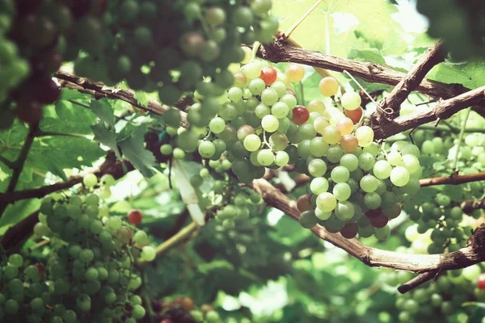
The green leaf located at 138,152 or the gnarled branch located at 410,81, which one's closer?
The gnarled branch
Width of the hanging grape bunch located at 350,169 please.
12.3 cm
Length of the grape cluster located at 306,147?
25.2 cm
